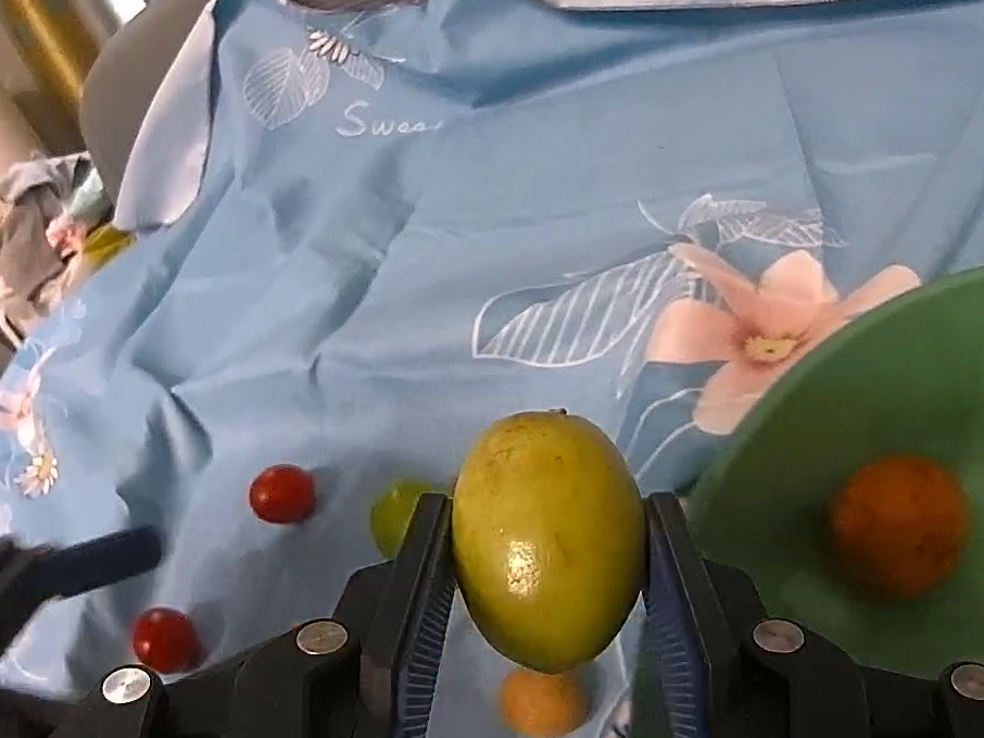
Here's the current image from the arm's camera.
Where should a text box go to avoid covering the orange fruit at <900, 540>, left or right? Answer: Left.
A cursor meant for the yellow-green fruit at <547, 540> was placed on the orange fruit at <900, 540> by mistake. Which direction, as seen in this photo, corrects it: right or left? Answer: Left.
